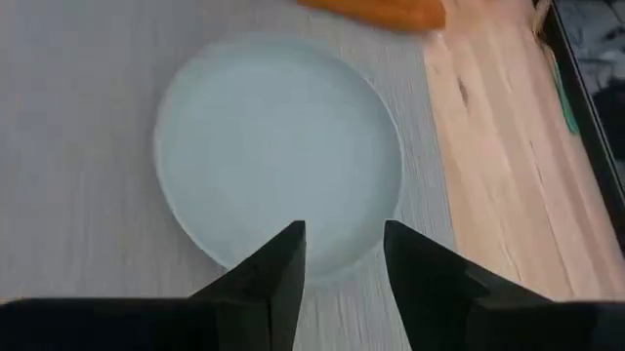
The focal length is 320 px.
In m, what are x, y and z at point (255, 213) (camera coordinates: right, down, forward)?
(-0.045, 0.027, 0.244)

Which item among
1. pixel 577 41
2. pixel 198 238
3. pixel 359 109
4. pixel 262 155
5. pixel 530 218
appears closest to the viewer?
pixel 198 238

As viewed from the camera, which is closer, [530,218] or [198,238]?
[198,238]

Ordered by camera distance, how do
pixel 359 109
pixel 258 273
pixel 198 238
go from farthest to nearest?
pixel 359 109 → pixel 198 238 → pixel 258 273

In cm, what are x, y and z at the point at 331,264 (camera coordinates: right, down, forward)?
(1.5, 7.2, 26.0)

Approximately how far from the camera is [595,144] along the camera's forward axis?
458 mm

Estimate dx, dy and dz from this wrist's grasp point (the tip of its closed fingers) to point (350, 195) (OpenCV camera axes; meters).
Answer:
(0.022, -0.003, 0.168)

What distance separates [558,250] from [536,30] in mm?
327

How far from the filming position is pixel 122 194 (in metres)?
0.21

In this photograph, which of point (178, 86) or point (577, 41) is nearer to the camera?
point (178, 86)

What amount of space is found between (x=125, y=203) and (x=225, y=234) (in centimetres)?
6.9

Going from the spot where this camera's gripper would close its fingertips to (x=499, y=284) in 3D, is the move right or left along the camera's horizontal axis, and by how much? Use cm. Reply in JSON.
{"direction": "right", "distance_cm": 2.7}

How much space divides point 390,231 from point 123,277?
7.24 inches

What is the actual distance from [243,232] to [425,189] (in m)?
0.19

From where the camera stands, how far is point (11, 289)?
178 mm

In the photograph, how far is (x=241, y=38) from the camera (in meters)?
0.27

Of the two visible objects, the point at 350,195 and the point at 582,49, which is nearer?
the point at 350,195

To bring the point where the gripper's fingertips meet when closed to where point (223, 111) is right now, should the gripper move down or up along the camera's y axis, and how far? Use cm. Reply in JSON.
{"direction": "up", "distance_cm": 7.1}

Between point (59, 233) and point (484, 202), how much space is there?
0.38 metres

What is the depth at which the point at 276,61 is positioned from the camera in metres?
0.27

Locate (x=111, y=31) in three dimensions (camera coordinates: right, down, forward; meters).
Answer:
(-0.147, -0.107, 0.229)

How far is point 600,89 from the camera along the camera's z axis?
219.7 cm

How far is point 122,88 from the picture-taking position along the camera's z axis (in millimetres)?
224

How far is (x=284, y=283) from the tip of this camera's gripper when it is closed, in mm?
45

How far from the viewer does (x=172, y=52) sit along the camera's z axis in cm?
24.3

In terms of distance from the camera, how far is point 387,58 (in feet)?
1.10

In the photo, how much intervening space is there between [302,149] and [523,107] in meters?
0.34
